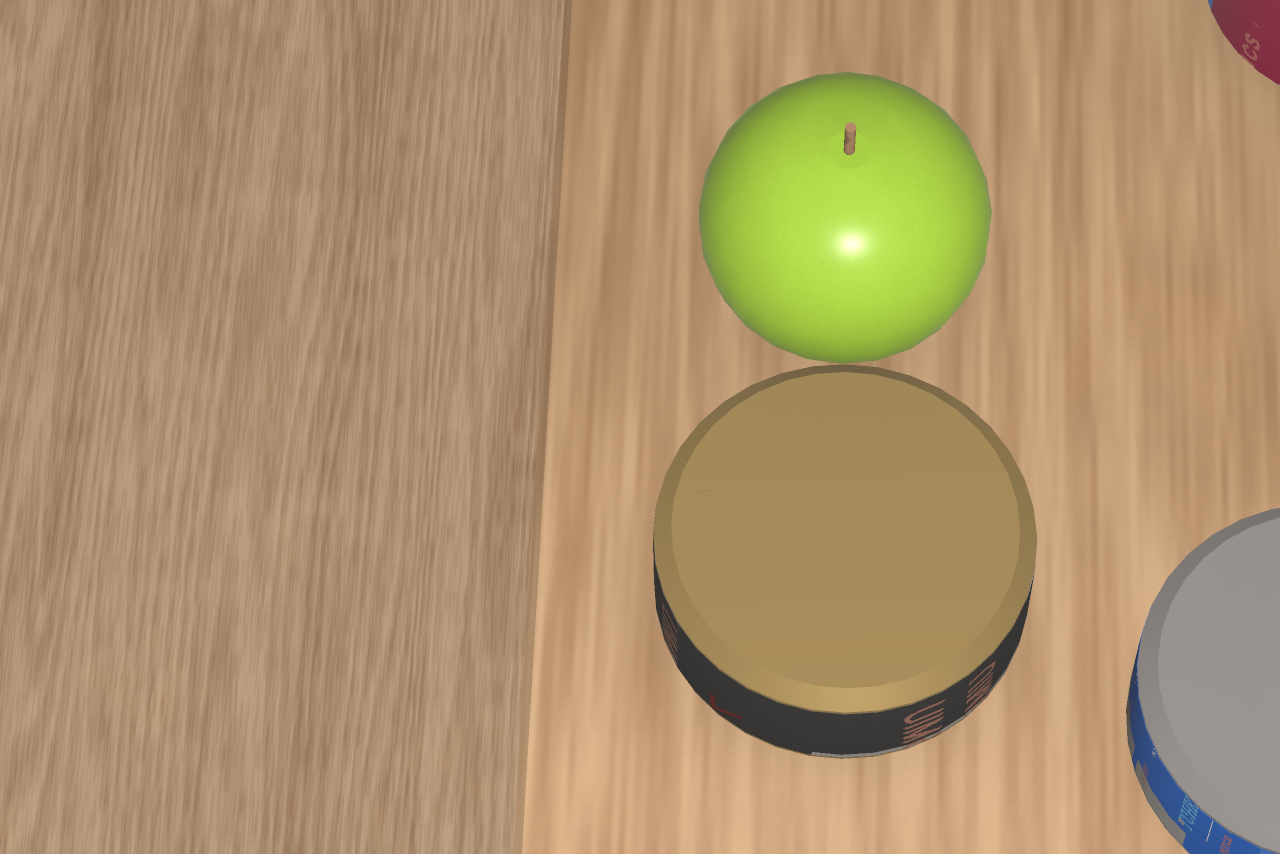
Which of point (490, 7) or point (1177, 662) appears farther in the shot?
point (490, 7)

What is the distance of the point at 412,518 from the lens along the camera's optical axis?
5.929 feet

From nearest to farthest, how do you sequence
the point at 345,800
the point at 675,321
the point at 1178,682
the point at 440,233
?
the point at 1178,682 → the point at 675,321 → the point at 345,800 → the point at 440,233

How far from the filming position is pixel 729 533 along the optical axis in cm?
91.0

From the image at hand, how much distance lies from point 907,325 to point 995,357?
4.3cm

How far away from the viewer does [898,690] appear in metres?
0.90

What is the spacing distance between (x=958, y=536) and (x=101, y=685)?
0.92 m

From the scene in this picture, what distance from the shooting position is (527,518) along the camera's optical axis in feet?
5.93

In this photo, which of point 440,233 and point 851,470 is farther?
point 440,233

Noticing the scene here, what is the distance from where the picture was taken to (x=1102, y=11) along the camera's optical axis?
101.0 cm

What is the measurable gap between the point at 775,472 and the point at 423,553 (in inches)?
35.14

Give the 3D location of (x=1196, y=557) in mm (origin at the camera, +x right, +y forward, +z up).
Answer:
(122, 908, -29)

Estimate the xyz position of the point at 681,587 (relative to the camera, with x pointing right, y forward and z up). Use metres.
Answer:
(0.009, 0.905, -0.035)

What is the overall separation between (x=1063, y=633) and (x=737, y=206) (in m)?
0.12

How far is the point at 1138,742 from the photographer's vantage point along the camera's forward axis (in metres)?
0.91

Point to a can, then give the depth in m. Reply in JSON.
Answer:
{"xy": [843, 560], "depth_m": 0.907}

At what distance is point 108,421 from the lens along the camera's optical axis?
1830mm

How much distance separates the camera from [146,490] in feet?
5.95
